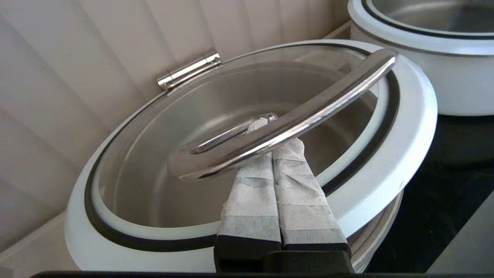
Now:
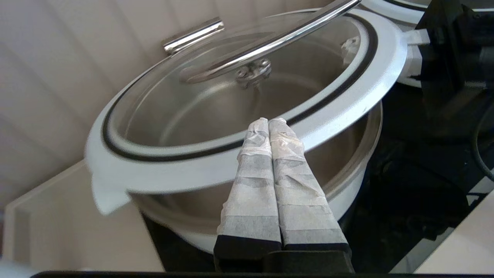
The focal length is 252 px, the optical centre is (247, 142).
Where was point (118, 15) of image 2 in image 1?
[107, 53]
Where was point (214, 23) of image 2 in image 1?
[209, 55]
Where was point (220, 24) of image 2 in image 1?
[216, 55]
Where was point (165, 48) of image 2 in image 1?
[158, 83]
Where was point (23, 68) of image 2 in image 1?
[4, 115]
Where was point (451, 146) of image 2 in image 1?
[477, 180]
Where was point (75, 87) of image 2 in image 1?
[62, 130]
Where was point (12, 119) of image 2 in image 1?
out of view
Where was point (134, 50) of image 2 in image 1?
[125, 87]
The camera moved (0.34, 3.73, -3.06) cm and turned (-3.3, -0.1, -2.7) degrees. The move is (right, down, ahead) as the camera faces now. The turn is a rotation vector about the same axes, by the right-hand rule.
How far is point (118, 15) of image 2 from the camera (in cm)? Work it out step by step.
Same point in image 1: (107, 53)
Lens distortion: small
Without the rotation = (107, 53) rotated by (3.3, 0.1, 2.7) degrees = (109, 30)
Disparity in y = 30 − 15 = 15 px
Pixels from centre = 30 − 142 = -112 px
Depth = (focal length × move down − pixels from centre × move ahead) / disparity = (252 × 3.73 − (-112) × (-3.06)) / 15 = (939.96 − 342.72) / 15 = 597.24 / 15 = 39.8 cm
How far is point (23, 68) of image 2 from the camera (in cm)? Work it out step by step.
Same point in image 1: (4, 115)
Lens distortion: small
Without the rotation = (4, 115) rotated by (3.3, 0.1, 2.7) degrees = (5, 89)
Disparity in y = 89 − 68 = 21 px
Pixels from centre = 89 − 142 = -53 px
Depth = (focal length × move down − pixels from centre × move ahead) / disparity = (252 × 3.73 − (-53) × (-3.06)) / 21 = (939.96 − 162.18) / 21 = 777.78 / 21 = 37.0 cm
